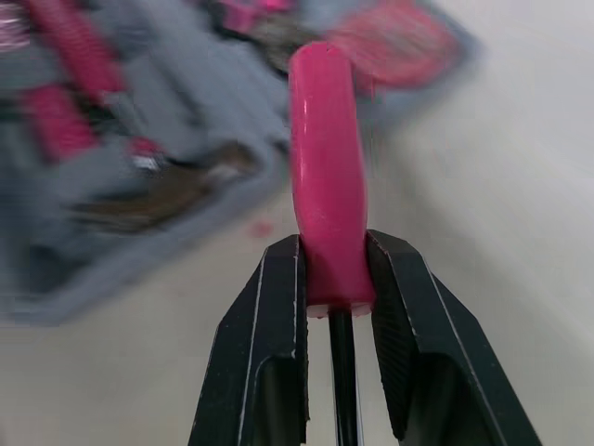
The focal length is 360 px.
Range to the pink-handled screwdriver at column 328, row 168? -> Depth: 10 centimeters.
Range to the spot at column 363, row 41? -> Depth: 19 centimeters.
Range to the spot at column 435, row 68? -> Depth: 18 centimeters.
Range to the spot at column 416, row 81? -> Depth: 17 centimeters.
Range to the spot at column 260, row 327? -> Depth: 6 centimeters.
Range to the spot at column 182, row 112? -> Depth: 17 centimeters.
